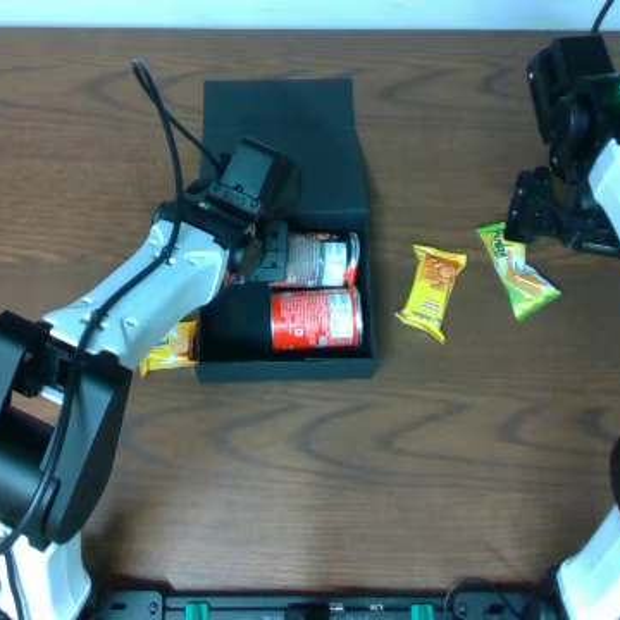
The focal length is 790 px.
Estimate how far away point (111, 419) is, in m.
0.48
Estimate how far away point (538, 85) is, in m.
0.64
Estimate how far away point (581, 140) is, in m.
0.55
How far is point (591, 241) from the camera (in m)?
0.69
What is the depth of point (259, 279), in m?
0.82
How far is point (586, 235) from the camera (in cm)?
68.9
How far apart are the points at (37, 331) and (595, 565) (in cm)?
46.3
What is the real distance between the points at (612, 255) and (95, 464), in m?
0.48
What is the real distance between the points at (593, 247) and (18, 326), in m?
0.49
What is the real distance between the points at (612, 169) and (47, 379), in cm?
39.4
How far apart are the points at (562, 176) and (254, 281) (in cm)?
33.6
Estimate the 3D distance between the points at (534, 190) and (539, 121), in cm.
9.3
